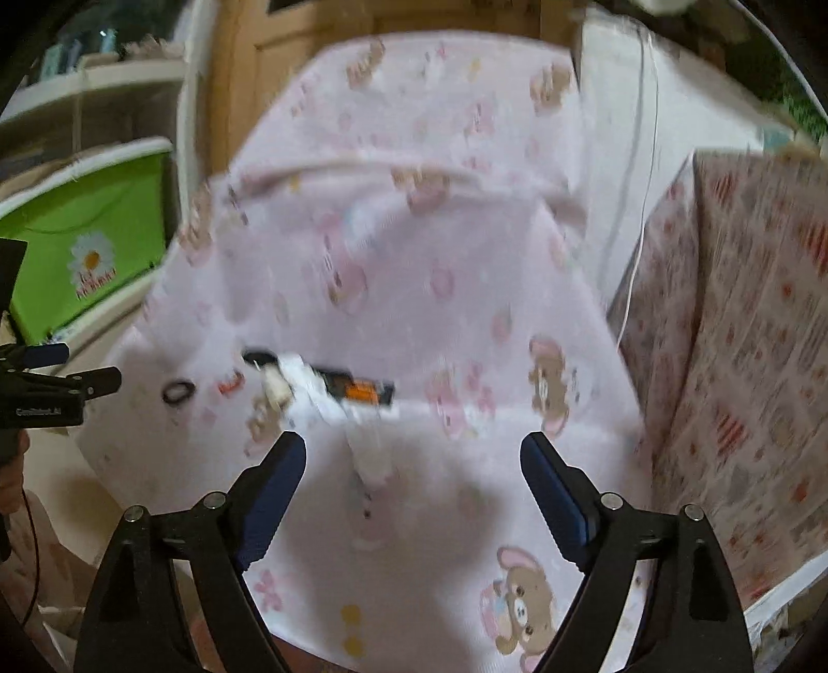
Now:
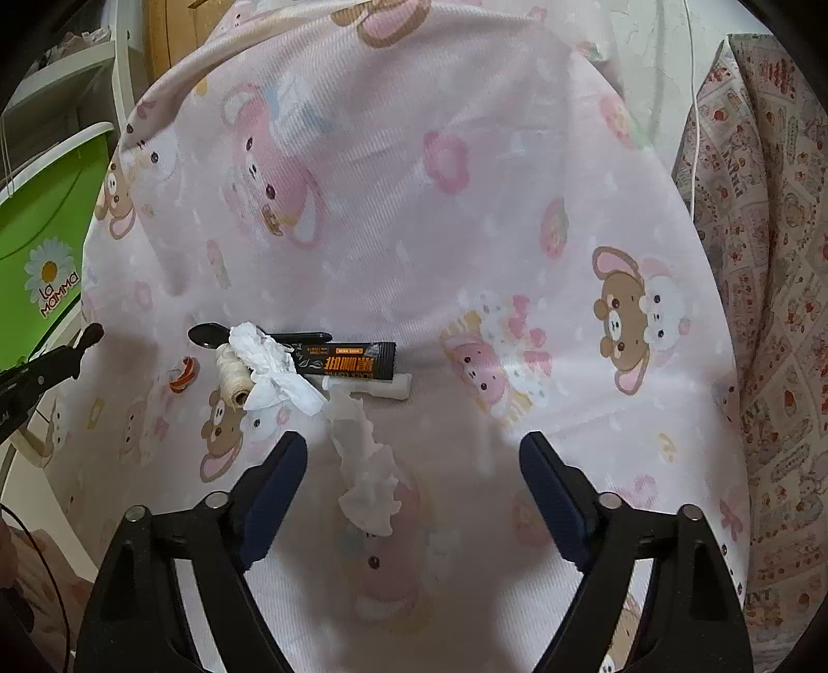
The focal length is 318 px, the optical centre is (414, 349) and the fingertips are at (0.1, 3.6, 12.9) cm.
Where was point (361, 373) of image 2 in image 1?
[369, 401]
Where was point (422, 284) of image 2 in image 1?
[417, 350]
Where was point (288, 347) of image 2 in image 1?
[321, 376]
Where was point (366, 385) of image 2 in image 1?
[372, 410]
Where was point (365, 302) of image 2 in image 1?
[379, 355]
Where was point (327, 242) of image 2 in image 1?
[364, 315]
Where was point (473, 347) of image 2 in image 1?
[444, 393]
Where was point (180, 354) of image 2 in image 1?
[228, 365]
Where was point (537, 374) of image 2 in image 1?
[485, 416]
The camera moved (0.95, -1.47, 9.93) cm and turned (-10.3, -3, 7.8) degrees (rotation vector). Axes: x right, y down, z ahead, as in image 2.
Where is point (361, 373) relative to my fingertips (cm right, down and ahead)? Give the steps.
In image 1: (369, 401)
Lens distortion: small
Corrected for the turn = (369, 401) rotated by (10.3, 3, -7.8) degrees = (390, 348)
Disparity in x = 390 - 361 = 29 px
Pixels from centre = 390 - 414 = -24 px
Depth = (focal length * move right - pixels from centre * move ahead) / disparity = (318 * 0.95 - (-24) * 9.93) / 29 = (302.1 - (-238.32)) / 29 = 540.42 / 29 = 18.6 cm
Right of the camera = (x - centre x) * depth / focal length = (361 - 414) * 18.6 / 318 = -3.1 cm
Down from the camera = (y - centre y) * depth / focal length = (373 - 349) * 18.6 / 318 = 1.4 cm
From the fingertips = (right, down, depth) - fingertips = (-3.1, 1.4, 18.6) - (0.1, 3.6, 12.9) = (-3.2, -2.2, 5.7) cm
Between the fingers? no
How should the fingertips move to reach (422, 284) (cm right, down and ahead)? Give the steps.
In image 1: (417, 350)
Lens distortion: small
Corrected for the turn = (417, 350) rotated by (10.3, 3, -7.8) degrees = (430, 291)
Disparity in x = 430 - 422 = 8 px, too small to triangulate
Depth by eye: about 15.4 cm
Right of the camera = (x - centre x) * depth / focal length = (422 - 414) * 15.4 / 318 = 0.4 cm
Down from the camera = (y - centre y) * depth / focal length = (284 - 349) * 15.4 / 318 = -3.1 cm
From the fingertips = (right, down, depth) - fingertips = (0.4, -3.1, 15.4) - (0.1, 3.6, 12.9) = (0.3, -6.7, 2.5) cm
Between the fingers? no
